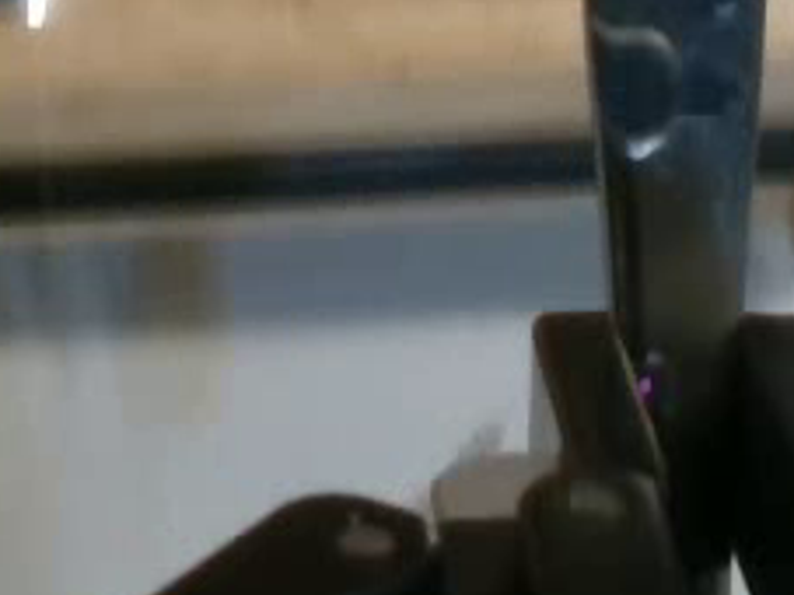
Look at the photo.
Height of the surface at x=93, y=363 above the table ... 0.00 meters
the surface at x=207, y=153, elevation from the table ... 0.06 meters
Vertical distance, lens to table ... 0.45 meters
